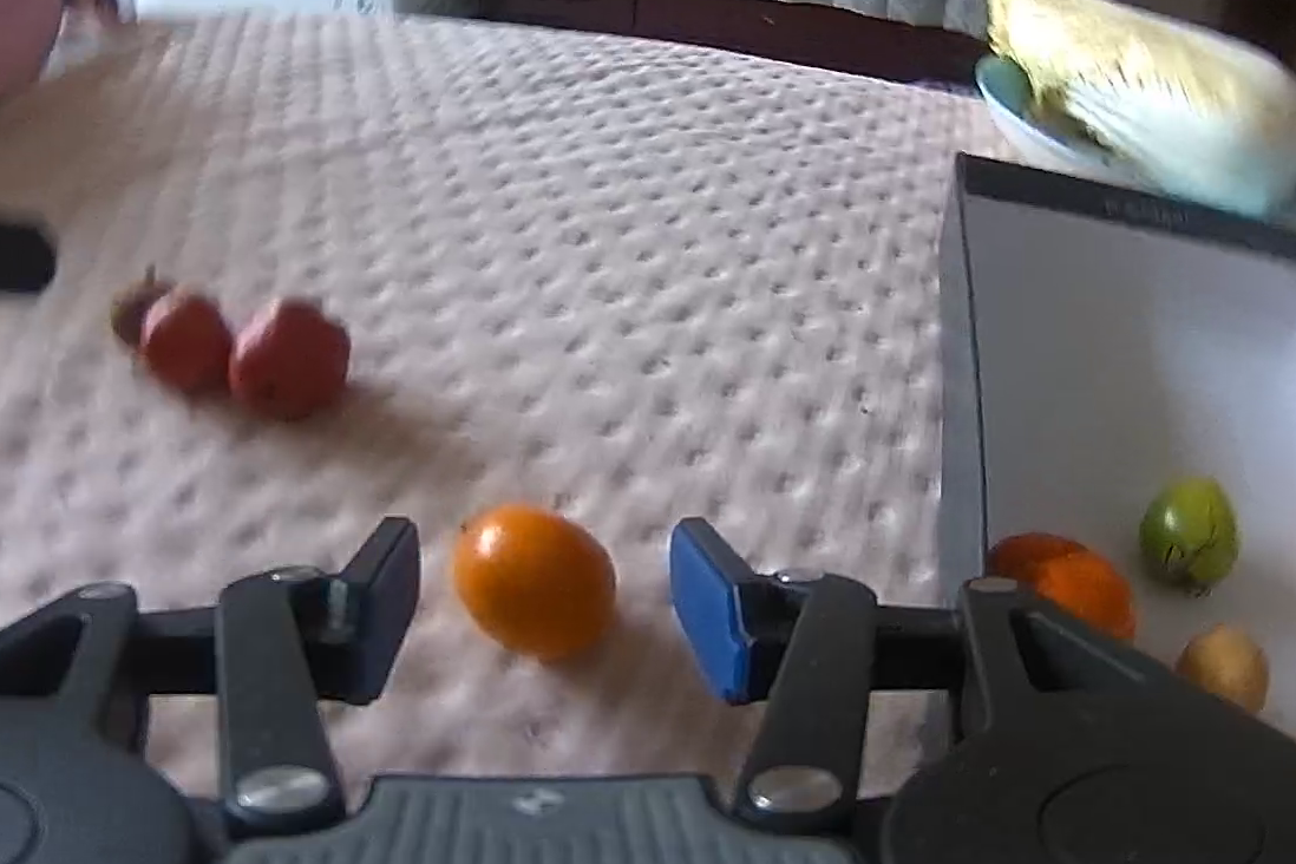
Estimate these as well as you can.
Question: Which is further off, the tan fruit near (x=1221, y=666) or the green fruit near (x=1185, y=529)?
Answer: It would be the green fruit.

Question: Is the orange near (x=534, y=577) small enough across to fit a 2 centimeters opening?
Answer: No.

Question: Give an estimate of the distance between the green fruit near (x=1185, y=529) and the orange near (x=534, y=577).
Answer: They're about 15.7 centimeters apart.

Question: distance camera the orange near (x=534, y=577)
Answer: 17.1 centimeters, roughly.

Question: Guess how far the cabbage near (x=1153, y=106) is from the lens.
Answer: Approximately 33.3 centimeters.

